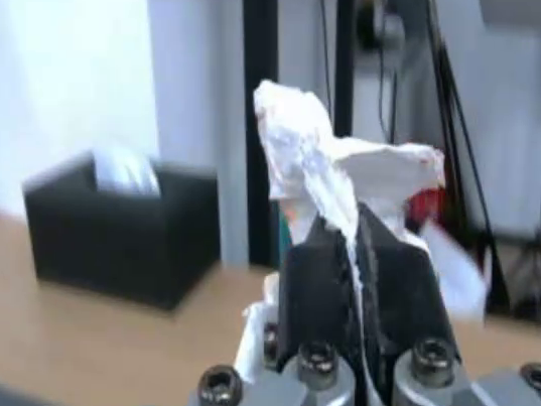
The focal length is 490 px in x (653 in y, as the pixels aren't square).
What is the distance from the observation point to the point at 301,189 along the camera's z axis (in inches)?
5.66

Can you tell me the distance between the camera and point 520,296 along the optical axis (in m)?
2.035

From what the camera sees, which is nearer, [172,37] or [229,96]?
[172,37]

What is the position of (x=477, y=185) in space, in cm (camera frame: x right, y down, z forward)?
(111.2, -6.9, 257.0)

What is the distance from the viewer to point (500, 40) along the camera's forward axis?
7.981 ft

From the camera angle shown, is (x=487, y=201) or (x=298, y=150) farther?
(x=487, y=201)

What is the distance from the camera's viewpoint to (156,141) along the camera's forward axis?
679 mm

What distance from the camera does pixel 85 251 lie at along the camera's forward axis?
1.949 ft

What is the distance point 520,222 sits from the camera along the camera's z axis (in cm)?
260.8

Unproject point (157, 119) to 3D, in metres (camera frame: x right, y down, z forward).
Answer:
(-0.149, -0.083, 0.670)

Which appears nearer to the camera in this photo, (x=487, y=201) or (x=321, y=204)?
(x=321, y=204)

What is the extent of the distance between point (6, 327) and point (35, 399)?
0.127 m

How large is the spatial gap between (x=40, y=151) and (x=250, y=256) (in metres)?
0.341

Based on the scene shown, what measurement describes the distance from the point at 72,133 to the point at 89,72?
0.081m

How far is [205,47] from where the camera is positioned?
745 mm

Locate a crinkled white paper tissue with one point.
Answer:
(342, 159)

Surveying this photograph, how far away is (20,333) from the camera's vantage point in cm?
55.6

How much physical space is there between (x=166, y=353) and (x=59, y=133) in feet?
1.165
